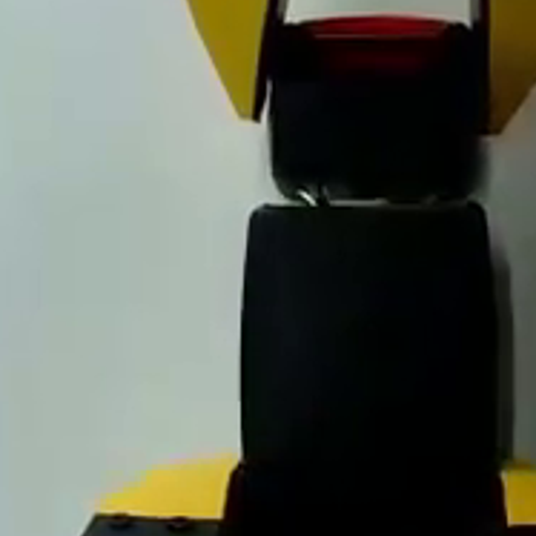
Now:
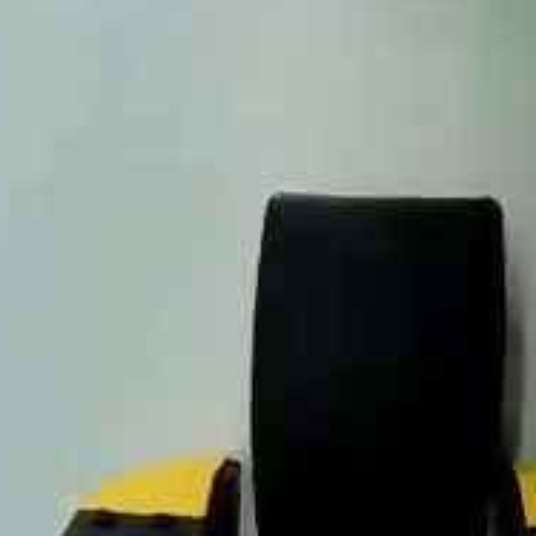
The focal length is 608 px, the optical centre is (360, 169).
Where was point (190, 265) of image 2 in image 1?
[177, 278]
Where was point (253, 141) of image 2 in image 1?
[236, 151]
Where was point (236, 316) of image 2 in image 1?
[226, 328]
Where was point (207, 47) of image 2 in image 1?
[186, 58]
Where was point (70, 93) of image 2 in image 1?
[49, 109]
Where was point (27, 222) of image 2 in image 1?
[10, 241]
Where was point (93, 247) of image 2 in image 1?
[78, 264]
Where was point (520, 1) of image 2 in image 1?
hidden
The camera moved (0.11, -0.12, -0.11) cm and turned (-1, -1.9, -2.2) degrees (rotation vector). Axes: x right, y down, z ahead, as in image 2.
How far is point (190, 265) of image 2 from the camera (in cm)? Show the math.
In image 1: (177, 278)
Lens distortion: too large to triangulate
Estimated depth ≈ 14.7 cm
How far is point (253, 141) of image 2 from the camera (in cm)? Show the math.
In image 1: (236, 151)
Lens distortion: small
Corrected for the turn = (236, 151) rotated by (1, 1.9, 2.2) degrees = (258, 136)
Shift in x = 258 − 253 = 5 px, too small to triangulate
Estimated depth ≈ 16.2 cm
